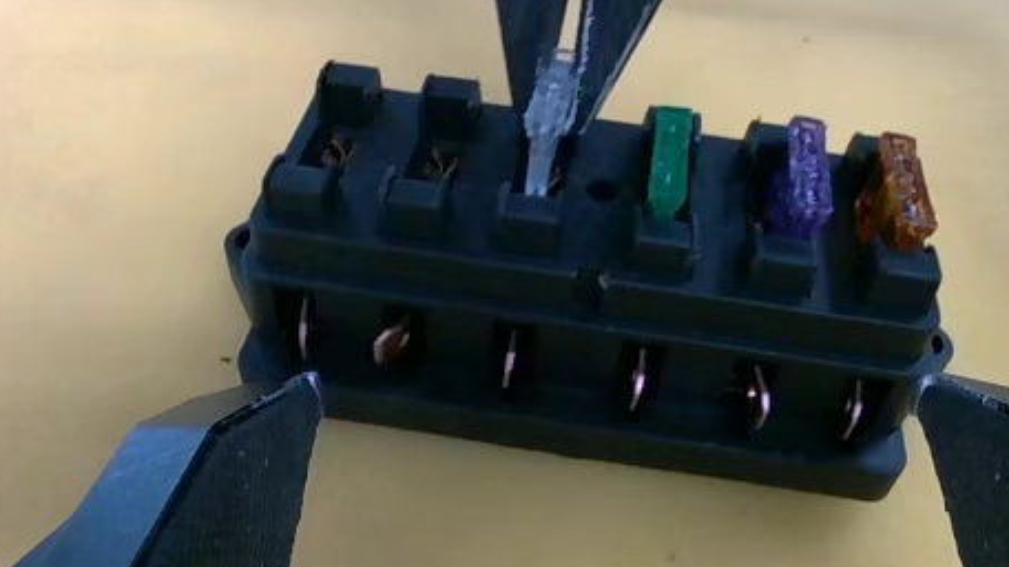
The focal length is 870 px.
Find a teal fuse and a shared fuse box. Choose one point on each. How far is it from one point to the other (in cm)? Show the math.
Teal fuse: pixel (673, 125), depth ~ 11.9 cm
Shared fuse box: pixel (702, 302), depth ~ 11.3 cm
Difference in the image plane ~ 2.4 cm
Depth difference = 11.9 - 11.3 = 0.6 cm
Straight-line distance = sqrt(difference in the image plane**2 + depth difference**2) = sqrt(2.4**2 + 0.6**2) = 2.5 cm
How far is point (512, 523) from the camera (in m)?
0.123
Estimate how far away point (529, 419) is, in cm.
12.3
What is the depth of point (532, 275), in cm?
11.4
